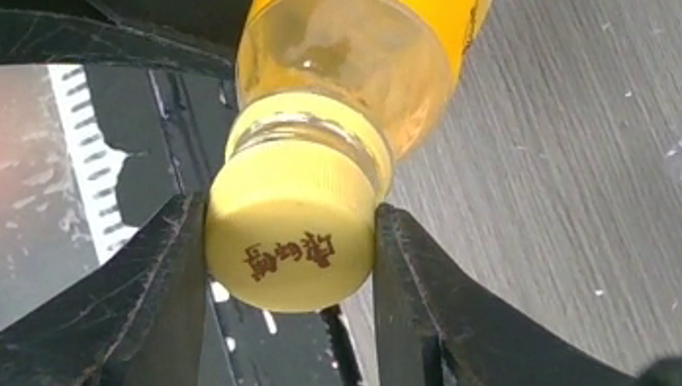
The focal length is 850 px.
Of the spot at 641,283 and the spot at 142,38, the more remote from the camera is the spot at 641,283.
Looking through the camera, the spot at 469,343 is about 0.084m away.
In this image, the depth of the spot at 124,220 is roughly 0.499m.
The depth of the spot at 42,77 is 0.519m.
